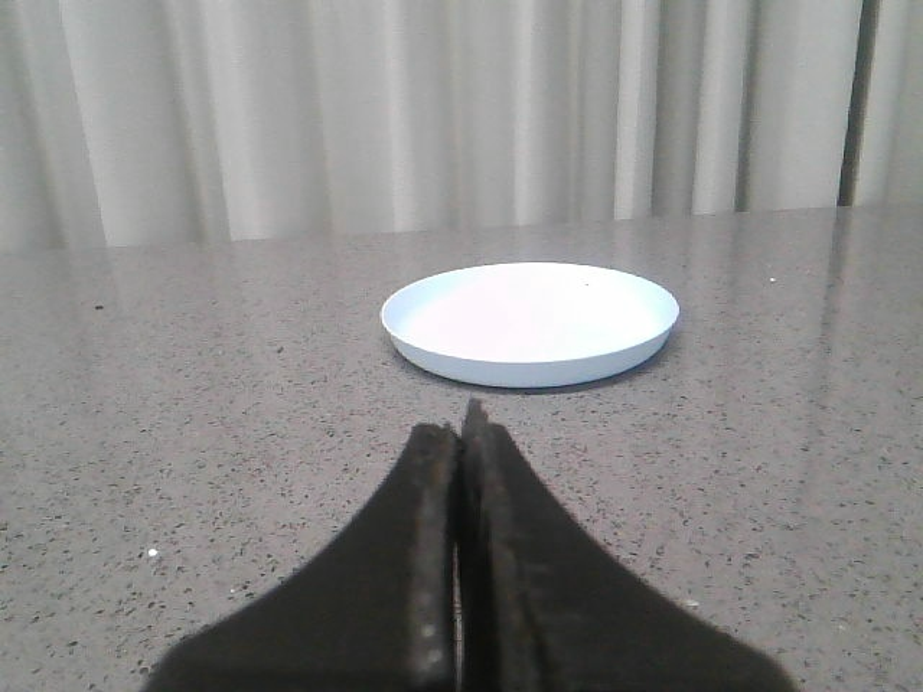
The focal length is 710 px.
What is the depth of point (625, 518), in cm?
27.0
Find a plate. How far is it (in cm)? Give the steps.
Pixel: (524, 323)
Edge pixels: (384, 325), (672, 325)
Size in the image = 672 - 384 = 288 px
True size: about 17.4 cm
Distance = focal length * true size / size in the image = 710 * 17.4 / 288 = 42.9 cm
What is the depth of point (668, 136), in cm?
75.6
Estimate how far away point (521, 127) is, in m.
0.72
